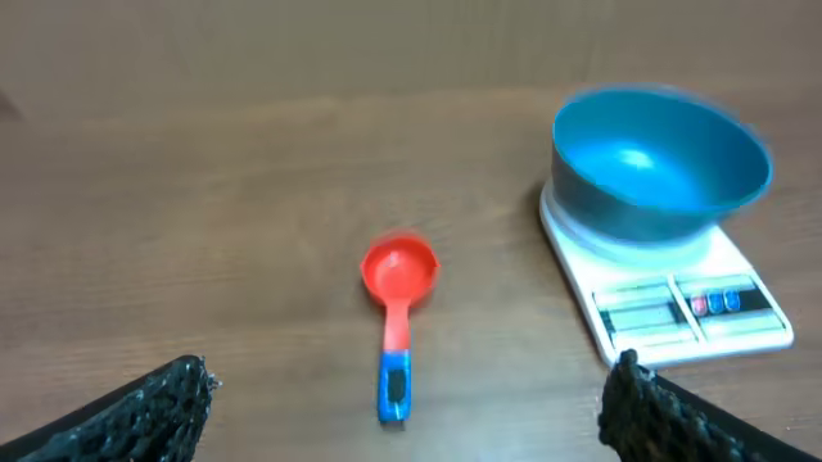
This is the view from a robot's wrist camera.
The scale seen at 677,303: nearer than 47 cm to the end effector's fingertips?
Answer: yes
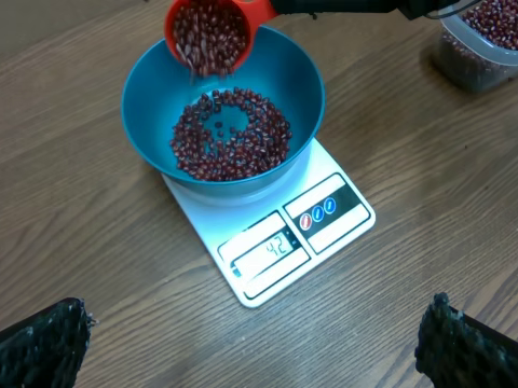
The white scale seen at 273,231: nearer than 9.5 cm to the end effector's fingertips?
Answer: no
